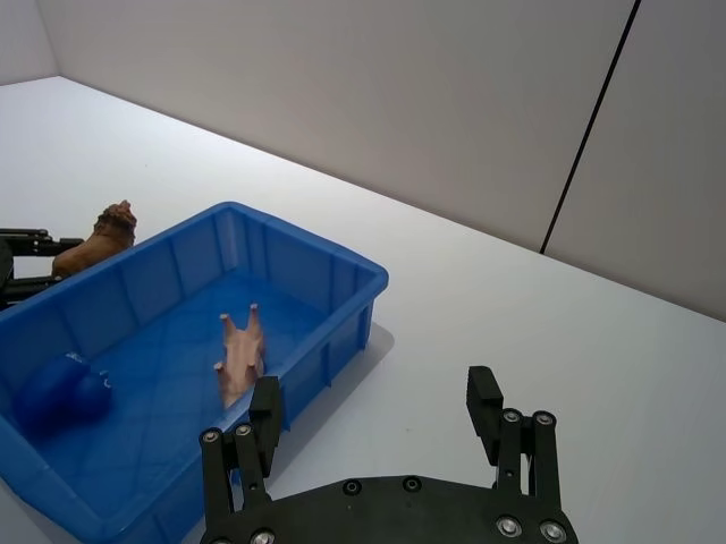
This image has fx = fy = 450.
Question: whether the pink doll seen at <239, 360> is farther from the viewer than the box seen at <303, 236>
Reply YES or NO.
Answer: NO.

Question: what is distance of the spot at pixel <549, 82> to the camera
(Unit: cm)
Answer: 43 centimeters.

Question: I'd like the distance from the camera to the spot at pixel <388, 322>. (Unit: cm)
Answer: 41 centimeters.

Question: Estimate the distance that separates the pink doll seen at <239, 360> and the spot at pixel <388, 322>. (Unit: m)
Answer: 0.15 meters.

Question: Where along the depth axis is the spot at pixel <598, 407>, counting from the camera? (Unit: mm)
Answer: 349 millimeters.

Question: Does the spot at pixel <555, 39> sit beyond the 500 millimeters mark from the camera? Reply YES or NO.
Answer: NO.

